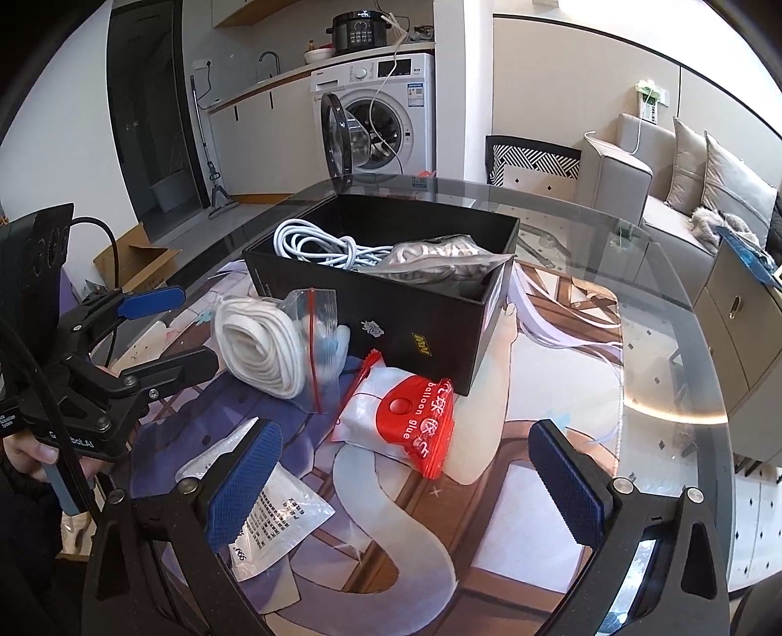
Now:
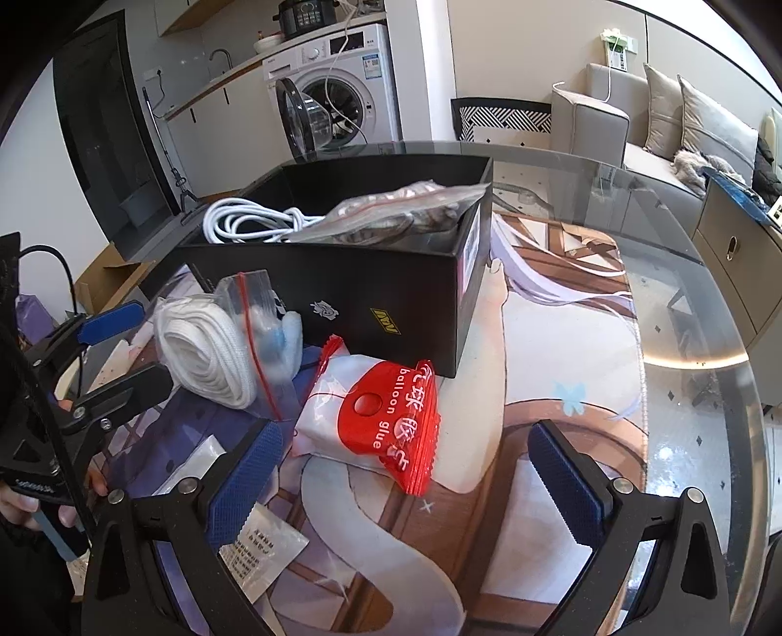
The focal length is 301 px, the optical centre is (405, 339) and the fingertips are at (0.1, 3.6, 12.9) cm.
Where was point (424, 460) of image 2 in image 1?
[439, 453]
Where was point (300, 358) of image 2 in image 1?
[344, 364]
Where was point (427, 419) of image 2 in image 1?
[445, 423]
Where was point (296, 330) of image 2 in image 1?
[345, 341]
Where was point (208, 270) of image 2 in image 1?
[268, 277]
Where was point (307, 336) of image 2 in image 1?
[350, 347]
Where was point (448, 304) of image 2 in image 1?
[472, 339]
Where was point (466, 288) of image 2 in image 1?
[486, 327]
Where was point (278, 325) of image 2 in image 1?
[333, 335]
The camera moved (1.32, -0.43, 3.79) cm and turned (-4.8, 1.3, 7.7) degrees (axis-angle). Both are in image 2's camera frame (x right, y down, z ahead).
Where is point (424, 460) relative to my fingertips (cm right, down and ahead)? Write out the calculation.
Match in image 1: (439, 453)
Lens distortion: small
Without the rotation = (439, 453) rotated by (4.8, -1.3, -7.7) degrees = (444, 420)
Parallax in y = 420 − 460 = -40 px
Pixels from centre = 420 − 339 = 81 px
Depth = (focal length × move down − pixels from centre × move ahead) / parallax = (301 × (-0.43) − 81 × 3.79) / (-40) = (-129.43 − 306.99) / (-40) = -436.42 / (-40) = 10.9 cm
Right of the camera ≈ 0.7 cm
Down from the camera ≈ 4.7 cm
From the fingertips = (right, down, depth) − fingertips = (0.7, 4.7, 10.9) − (0.1, 3.6, 12.9) = (0.6, 1.1, -2.0) cm
Is that point where the fingertips would close? yes
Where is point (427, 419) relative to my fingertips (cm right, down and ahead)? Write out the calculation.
Match in image 1: (445, 423)
Lens distortion: small
Without the rotation = (445, 423) rotated by (4.8, -1.3, -7.7) degrees = (446, 391)
Parallax in y = 391 − 419 = -28 px
Pixels from centre = 391 − 339 = 52 px
Depth = (focal length × move down − pixels from centre × move ahead) / parallax = (301 × (-0.43) − 52 × 3.79) / (-28) = (-129.43 − 197.08) / (-28) = -326.51 / (-28) = 11.7 cm
Right of the camera = (x − centre x) × depth / focal length = (427 − 405) × 11.7 / 301 = 0.9 cm
Down from the camera = (y − centre y) × depth / focal length = (419 − 339) × 11.7 / 301 = 3.1 cm
From the fingertips = (right, down, depth) − fingertips = (0.9, 3.1, 11.7) − (0.1, 3.6, 12.9) = (0.8, -0.5, -1.2) cm
Is that point where the fingertips would close? yes
